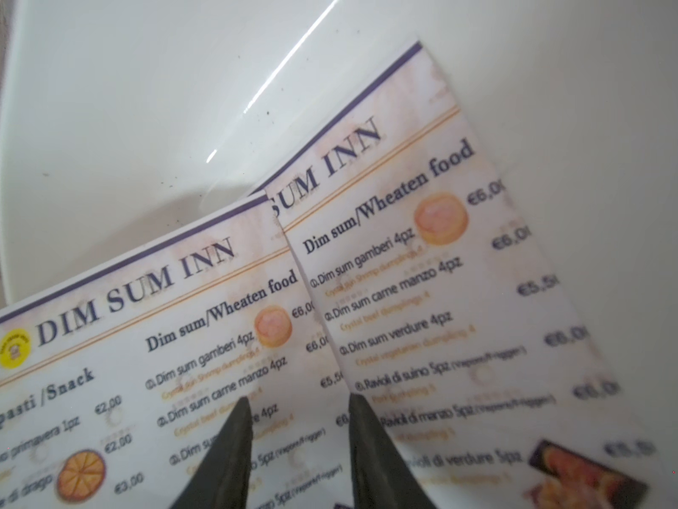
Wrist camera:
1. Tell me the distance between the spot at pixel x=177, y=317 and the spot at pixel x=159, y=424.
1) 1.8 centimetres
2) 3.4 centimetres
2
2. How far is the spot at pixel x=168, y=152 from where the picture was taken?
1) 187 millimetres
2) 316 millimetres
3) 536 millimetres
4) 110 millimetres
4
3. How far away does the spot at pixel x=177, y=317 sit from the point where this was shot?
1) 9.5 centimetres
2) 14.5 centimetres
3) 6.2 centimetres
1
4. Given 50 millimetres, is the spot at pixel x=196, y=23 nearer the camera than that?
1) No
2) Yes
1
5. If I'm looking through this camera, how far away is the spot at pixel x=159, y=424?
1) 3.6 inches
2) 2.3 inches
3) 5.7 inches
1
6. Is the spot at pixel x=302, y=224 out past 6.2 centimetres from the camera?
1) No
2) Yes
2
